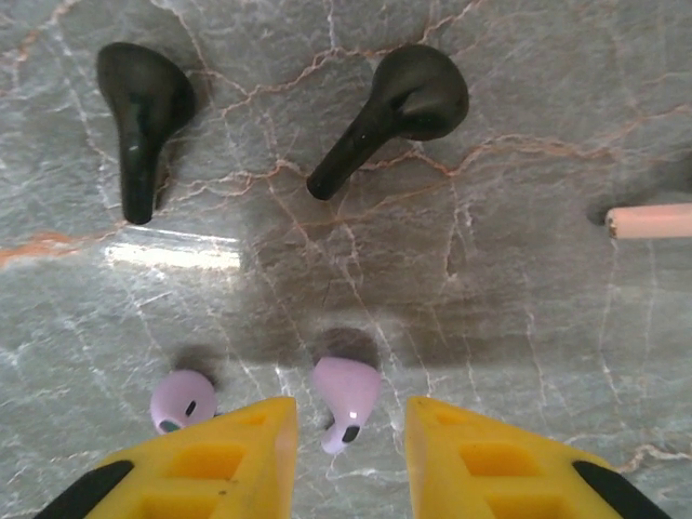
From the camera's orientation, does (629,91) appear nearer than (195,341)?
Yes

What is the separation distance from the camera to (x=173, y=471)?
6.5cm

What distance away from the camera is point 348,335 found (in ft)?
0.33

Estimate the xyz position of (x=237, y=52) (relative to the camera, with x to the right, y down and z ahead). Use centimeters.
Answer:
(-2.0, -3.5, 7.3)

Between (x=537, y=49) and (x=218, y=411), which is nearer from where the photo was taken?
(x=537, y=49)

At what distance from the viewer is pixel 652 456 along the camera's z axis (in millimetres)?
116

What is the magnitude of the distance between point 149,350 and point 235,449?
0.05 metres

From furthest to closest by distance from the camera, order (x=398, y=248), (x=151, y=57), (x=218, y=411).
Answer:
(x=218, y=411) → (x=398, y=248) → (x=151, y=57)

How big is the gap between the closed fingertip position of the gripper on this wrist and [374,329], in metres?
0.02

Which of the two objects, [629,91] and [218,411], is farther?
[218,411]

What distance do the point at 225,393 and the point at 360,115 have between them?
3.09 inches

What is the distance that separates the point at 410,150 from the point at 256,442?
2.30 inches

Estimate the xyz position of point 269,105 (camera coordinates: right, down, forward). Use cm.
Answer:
(-1.5, -2.7, 7.7)

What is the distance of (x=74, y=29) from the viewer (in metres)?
0.07

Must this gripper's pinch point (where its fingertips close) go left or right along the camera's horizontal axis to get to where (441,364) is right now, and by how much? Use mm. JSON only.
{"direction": "right", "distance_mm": 22}

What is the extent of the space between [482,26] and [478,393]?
0.271ft

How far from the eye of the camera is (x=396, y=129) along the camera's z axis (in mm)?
69

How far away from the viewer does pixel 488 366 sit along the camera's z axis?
103 millimetres

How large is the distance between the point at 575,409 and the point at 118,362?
0.12 meters

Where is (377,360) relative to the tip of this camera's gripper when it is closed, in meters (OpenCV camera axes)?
(0.006, -0.010, 0.010)

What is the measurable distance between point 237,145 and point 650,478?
0.466 feet

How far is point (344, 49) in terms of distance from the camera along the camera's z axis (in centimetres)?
7.2

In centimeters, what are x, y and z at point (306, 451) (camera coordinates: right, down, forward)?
(-1.2, 5.5, 11.8)

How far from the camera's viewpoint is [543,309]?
9.5 centimetres

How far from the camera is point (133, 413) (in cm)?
11.3

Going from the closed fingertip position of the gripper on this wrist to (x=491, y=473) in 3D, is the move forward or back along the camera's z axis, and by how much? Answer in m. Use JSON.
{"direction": "back", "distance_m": 0.021}

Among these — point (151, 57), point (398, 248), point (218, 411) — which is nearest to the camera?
point (151, 57)
